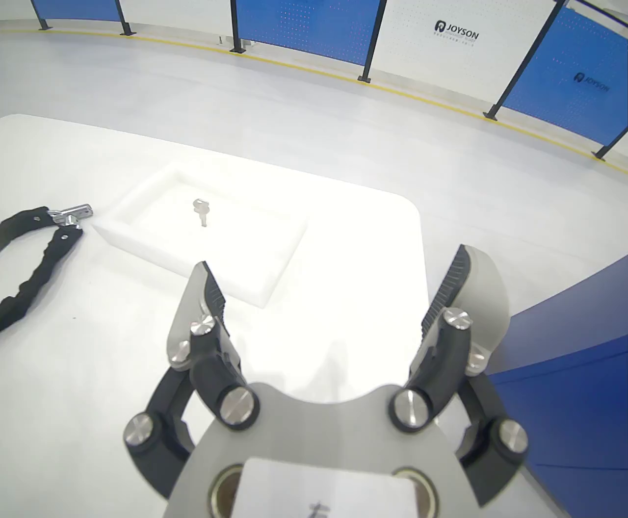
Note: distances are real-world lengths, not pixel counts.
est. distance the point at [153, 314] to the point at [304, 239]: 23.0 cm
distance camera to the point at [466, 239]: 146.8 cm
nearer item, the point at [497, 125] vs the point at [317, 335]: the point at [317, 335]
